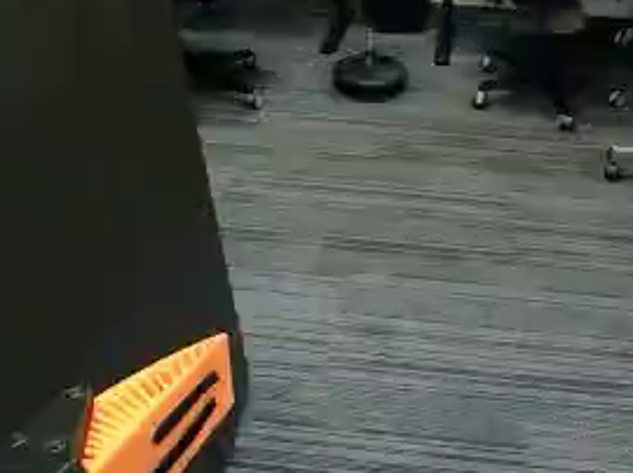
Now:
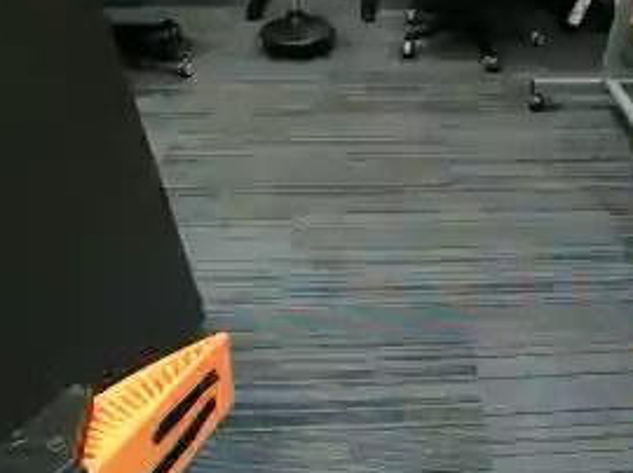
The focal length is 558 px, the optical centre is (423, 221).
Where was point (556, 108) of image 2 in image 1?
[632, 179]
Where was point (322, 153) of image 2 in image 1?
[382, 205]
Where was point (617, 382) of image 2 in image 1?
out of view
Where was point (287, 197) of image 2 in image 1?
[341, 252]
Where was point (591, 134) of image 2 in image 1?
out of view
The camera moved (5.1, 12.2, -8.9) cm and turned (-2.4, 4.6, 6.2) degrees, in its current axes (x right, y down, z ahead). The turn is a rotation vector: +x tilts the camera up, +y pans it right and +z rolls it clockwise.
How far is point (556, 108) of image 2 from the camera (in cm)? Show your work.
Same point in image 1: (632, 179)
Lens distortion: small
Corrected for the turn = (632, 179) rotated by (2.4, -4.6, -6.2) degrees = (576, 137)
Disparity in y = 137 - 108 = 29 px
Pixels from centre = 137 - 221 = -84 px
Depth = (focal length · move down - pixels from centre · move ahead) / disparity = (558 · 12.2 - (-84) · (-8.9)) / 29 = (6807.6 - 747.6) / 29 = 6060 / 29 = 209.0 cm
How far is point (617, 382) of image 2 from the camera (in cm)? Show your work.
Same point in image 1: out of view, so can't triangulate
Estimated depth ≈ 117.6 cm
